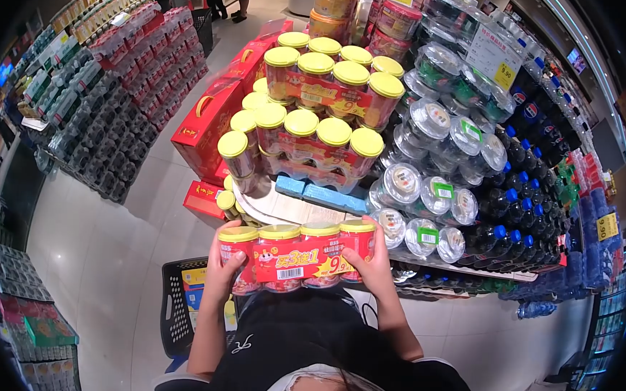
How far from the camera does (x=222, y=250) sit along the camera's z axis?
1.038 feet

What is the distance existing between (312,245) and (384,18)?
0.45 m

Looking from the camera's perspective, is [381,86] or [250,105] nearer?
[381,86]

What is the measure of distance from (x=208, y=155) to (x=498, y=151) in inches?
35.39

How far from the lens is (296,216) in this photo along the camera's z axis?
0.60 meters

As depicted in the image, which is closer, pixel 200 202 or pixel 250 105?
pixel 250 105

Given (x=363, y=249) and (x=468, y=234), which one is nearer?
(x=363, y=249)

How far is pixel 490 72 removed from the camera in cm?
29.6

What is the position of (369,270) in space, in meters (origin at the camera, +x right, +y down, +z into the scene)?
(0.090, 0.119, 0.332)

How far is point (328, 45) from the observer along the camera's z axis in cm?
36.7

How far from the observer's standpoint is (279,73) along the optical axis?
374 mm

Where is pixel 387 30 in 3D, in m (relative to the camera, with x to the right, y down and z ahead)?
(0.151, -0.332, 0.336)

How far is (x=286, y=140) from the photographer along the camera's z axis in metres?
0.44

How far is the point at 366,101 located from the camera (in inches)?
14.35

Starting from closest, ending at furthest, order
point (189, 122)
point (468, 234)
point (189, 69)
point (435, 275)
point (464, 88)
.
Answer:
point (464, 88), point (468, 234), point (189, 122), point (435, 275), point (189, 69)

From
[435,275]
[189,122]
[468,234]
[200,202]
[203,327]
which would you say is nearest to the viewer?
[203,327]

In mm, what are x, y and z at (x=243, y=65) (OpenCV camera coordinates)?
(-294, -550, 790)

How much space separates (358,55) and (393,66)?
0.239ft

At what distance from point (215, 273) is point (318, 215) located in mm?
353

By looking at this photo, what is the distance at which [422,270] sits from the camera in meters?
0.71

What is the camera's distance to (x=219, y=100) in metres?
0.71

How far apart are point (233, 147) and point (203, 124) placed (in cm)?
34.3

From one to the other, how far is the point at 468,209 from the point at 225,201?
70.6cm
